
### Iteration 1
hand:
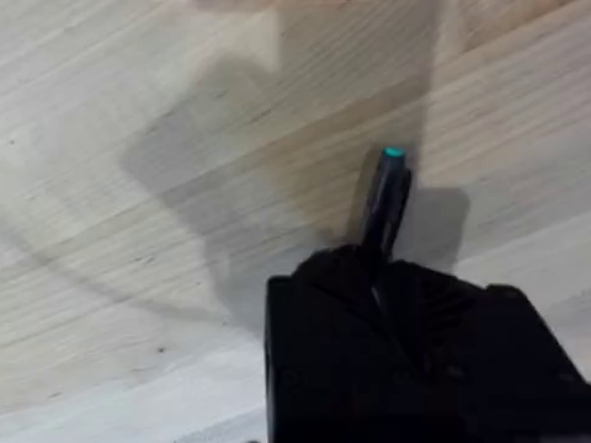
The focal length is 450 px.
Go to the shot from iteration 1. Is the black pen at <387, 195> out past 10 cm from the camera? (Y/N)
Y

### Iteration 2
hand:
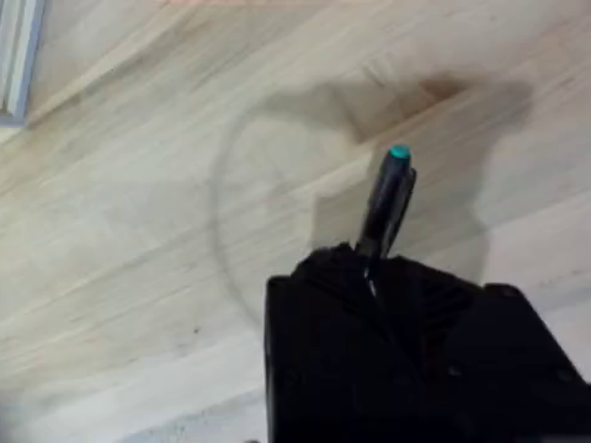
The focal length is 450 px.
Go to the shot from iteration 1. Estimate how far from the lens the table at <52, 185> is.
~18.1 cm
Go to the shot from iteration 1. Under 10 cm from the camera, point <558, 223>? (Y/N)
N
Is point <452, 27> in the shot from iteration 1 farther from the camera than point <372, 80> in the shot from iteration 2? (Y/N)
N
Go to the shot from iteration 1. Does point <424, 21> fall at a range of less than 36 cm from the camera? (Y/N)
Y
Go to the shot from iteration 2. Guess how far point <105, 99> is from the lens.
~33.6 cm
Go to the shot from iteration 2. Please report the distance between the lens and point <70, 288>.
~37.0 cm
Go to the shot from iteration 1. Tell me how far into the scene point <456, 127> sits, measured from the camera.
~18.8 cm
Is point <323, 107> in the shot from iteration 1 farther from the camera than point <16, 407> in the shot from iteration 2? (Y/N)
N
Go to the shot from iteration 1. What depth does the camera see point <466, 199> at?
~20.4 cm
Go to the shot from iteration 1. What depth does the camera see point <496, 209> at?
~20.8 cm
